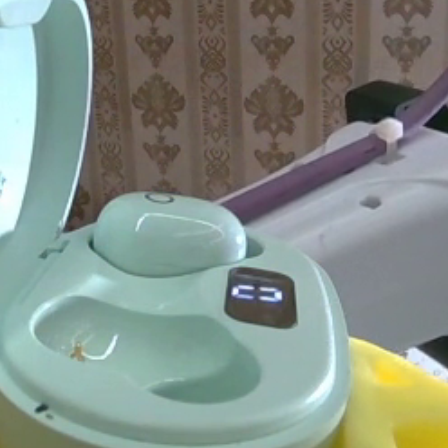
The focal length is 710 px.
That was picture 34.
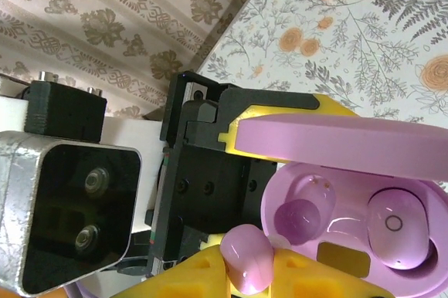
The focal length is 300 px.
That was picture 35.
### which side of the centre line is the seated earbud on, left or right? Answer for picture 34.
left

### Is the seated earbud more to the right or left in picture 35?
right

